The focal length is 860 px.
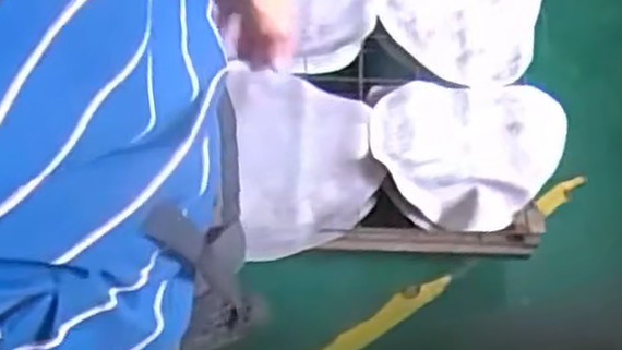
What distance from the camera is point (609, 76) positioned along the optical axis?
5.975ft

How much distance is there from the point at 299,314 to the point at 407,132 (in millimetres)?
375

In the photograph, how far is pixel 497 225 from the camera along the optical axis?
4.700 ft

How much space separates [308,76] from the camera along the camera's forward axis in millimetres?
1549

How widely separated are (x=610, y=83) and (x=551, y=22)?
0.190 metres

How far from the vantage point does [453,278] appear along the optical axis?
1.591 m

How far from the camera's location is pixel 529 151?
4.776ft

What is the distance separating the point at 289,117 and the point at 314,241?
0.240 metres

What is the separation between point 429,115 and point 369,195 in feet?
0.686

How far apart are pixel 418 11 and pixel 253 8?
2.888ft

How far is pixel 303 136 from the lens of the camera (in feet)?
4.864

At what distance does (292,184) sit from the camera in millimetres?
1443

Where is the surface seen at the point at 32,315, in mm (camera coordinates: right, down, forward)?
(-154, 79, 494)

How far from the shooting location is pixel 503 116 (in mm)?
1508

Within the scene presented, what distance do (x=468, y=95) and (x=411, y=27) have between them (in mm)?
179

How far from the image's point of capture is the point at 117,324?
0.540 meters

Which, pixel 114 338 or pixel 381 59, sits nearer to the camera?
pixel 114 338

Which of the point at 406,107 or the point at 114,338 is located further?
the point at 406,107

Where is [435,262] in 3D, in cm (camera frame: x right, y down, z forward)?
(22.4, 15.6, 151.4)

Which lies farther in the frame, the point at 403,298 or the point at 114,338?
the point at 403,298

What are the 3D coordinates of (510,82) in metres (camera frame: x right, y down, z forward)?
(0.365, -0.170, 1.542)
